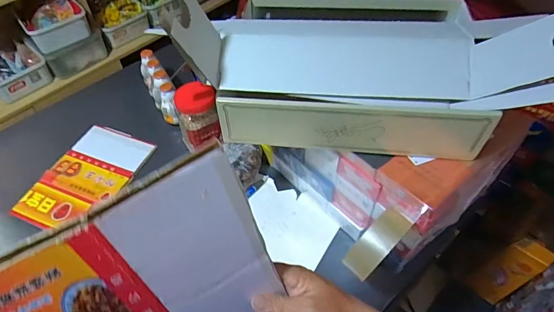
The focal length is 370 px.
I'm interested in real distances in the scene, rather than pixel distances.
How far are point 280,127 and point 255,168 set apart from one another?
0.220 m

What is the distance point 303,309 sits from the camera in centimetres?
34.2

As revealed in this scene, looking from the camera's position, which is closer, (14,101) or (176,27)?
(176,27)

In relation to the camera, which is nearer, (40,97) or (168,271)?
(168,271)

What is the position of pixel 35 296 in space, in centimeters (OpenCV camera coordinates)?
(-16.5, 9.6, 23.0)

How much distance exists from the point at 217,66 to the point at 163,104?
0.395 m

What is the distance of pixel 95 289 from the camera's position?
24.9cm

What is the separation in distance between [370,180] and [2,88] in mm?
1380

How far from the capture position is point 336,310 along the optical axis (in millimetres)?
348

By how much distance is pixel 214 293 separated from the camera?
0.319 meters

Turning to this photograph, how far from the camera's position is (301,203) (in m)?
0.824

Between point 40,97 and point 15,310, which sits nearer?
point 15,310

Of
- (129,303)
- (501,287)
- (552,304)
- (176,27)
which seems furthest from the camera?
(501,287)

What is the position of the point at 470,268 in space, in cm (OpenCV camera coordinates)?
(76.6, 45.4, 152.3)

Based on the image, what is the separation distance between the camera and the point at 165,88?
3.043 ft

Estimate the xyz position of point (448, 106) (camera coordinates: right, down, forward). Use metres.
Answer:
(0.259, -0.074, 0.593)

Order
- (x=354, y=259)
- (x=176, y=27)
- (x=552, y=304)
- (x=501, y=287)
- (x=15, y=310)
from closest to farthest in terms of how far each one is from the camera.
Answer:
(x=15, y=310) → (x=176, y=27) → (x=354, y=259) → (x=552, y=304) → (x=501, y=287)

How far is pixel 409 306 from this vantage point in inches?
56.05

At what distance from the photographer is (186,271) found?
0.954ft

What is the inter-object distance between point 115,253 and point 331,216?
591 mm

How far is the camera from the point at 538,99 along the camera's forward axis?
56.1 centimetres

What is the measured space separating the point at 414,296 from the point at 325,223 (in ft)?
2.762
